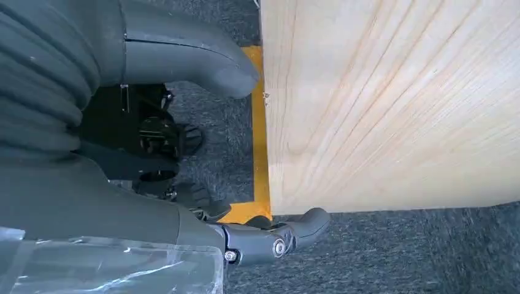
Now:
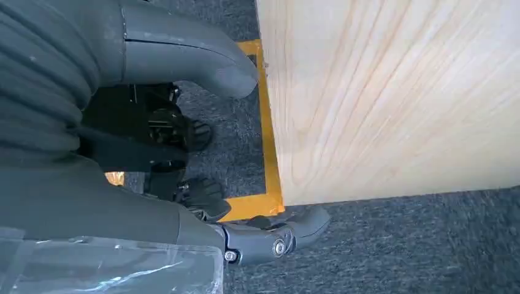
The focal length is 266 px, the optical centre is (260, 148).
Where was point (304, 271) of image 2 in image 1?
[288, 281]
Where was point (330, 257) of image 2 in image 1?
[315, 268]
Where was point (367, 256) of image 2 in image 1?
[350, 268]
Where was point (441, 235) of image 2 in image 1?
[422, 250]
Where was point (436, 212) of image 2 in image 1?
[419, 227]
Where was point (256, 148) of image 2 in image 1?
[246, 156]
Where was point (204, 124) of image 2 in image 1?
[195, 128]
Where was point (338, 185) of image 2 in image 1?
[326, 199]
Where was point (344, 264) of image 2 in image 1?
[328, 276]
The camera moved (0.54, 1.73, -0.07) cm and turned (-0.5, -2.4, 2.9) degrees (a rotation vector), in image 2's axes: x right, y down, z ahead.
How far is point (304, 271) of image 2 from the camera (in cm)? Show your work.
In image 1: (288, 281)
Lens distortion: small
Without the rotation = (288, 281) rotated by (0.5, 2.4, -2.9) degrees = (306, 277)
Shift in y = 277 - 271 = 6 px, too small to triangulate
Depth ~ 71.7 cm
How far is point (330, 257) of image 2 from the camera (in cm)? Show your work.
In image 1: (315, 268)
Lens distortion: small
Without the rotation = (315, 268) rotated by (0.5, 2.4, -2.9) degrees = (332, 263)
Shift in y = 263 - 257 = 6 px, too small to triangulate
Depth ~ 72.1 cm
